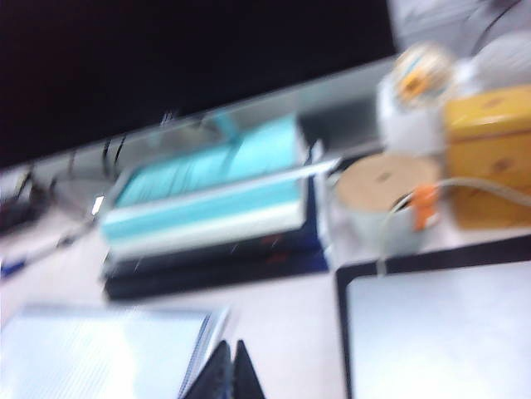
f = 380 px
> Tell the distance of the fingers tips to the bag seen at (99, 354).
0.398 meters
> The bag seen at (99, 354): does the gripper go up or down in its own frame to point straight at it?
down
